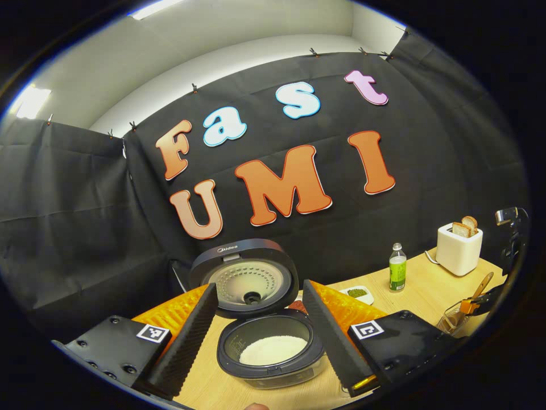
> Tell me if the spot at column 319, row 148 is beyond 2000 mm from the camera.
Nope.
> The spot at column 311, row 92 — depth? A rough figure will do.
707 mm.
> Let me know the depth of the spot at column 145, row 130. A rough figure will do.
919 mm.
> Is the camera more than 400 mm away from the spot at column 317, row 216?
Yep.
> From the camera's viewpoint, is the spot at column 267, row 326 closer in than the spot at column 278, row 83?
Yep.
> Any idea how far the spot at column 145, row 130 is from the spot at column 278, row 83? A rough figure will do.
925 mm.
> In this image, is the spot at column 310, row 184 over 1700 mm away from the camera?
Nope.
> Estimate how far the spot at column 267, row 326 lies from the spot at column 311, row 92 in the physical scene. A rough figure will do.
1043 mm.
